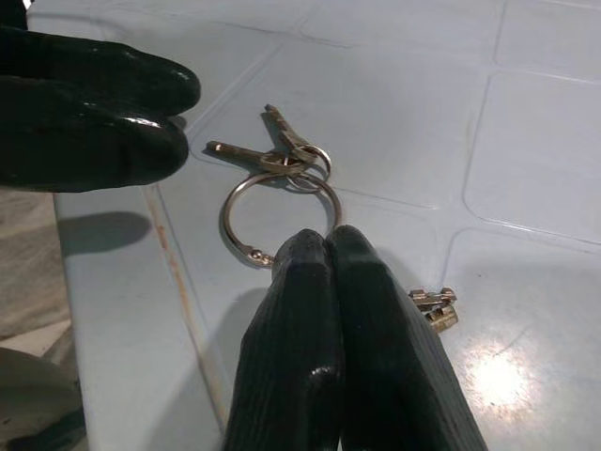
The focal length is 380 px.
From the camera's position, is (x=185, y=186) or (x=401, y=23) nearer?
(x=185, y=186)

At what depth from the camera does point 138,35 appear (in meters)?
0.205

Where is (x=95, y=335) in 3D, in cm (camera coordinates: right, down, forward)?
(-5.7, 3.2, 10.5)

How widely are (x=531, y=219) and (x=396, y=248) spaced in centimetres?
5.1

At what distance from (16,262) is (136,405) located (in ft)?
3.383

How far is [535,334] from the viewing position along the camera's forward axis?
0.355 feet

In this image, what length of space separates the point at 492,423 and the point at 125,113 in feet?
0.384

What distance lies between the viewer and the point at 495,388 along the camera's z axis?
9.9 centimetres

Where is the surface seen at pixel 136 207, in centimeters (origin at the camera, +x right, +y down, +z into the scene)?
(-5.9, -0.5, 13.5)

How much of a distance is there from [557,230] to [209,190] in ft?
0.404

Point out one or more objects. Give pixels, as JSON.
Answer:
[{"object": "metal ring", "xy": [252, 206]}]

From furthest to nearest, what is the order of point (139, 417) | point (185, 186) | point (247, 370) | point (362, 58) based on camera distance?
point (362, 58) → point (185, 186) → point (139, 417) → point (247, 370)

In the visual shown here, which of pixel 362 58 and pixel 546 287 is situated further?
pixel 362 58

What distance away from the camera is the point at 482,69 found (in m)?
0.193

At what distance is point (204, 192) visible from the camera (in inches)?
5.52

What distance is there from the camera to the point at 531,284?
118mm

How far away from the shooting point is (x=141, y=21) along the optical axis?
0.694 ft

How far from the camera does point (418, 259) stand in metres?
0.123
